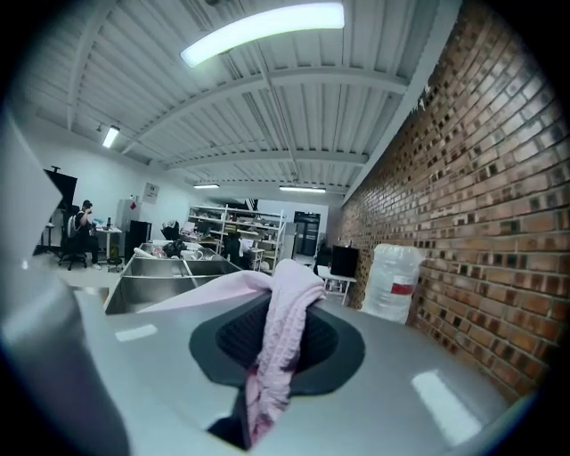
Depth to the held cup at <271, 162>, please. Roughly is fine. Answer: not in the image
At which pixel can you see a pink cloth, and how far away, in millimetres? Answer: <277, 338>, 74 millimetres
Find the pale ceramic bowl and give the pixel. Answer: no pale ceramic bowl visible
